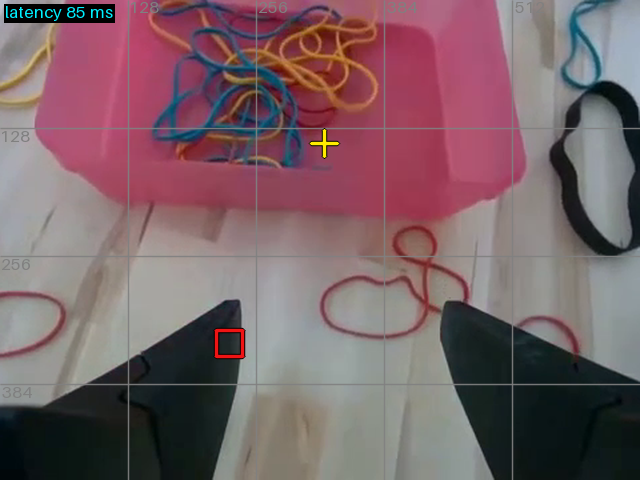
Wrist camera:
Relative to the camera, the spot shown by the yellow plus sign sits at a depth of 29.9 cm.
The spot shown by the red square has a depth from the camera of 8.9 cm.
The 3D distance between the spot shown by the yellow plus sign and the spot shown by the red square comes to 22.8 cm.
